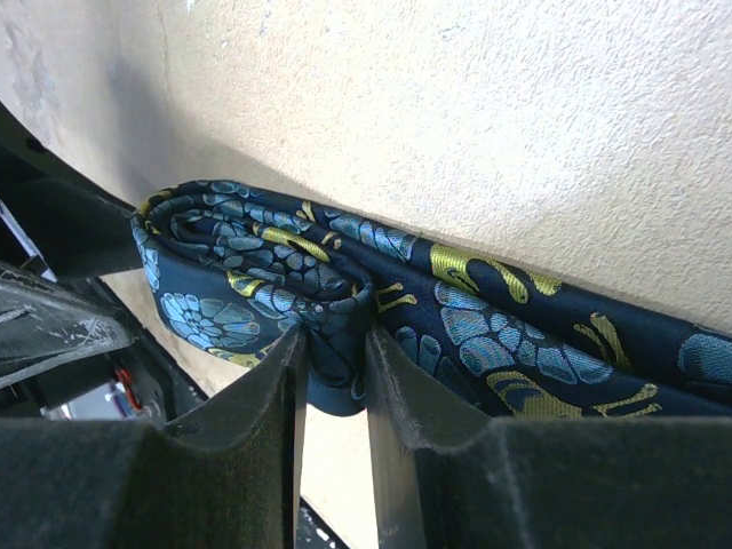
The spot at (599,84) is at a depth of 9.2 cm.
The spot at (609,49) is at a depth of 8.9 cm.
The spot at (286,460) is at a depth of 9.1 cm.
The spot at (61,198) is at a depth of 20.7 cm.
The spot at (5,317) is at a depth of 16.1 cm.
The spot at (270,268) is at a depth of 15.5 cm.
